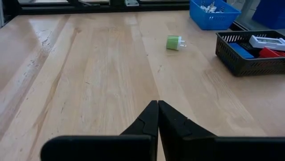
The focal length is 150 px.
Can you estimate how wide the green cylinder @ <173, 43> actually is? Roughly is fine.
about 4 cm
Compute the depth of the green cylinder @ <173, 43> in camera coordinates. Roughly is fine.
about 37 cm
